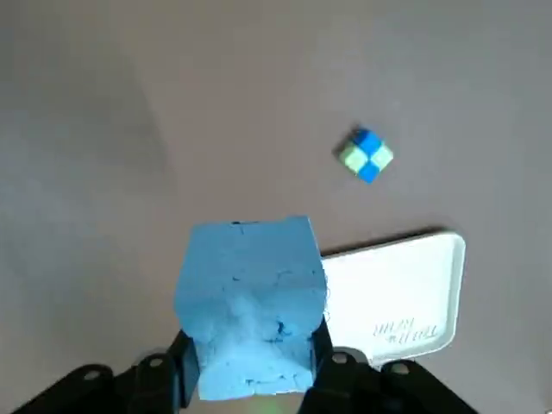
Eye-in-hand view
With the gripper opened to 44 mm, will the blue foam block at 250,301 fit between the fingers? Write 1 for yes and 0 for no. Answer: 0
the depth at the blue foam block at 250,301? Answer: 126 mm
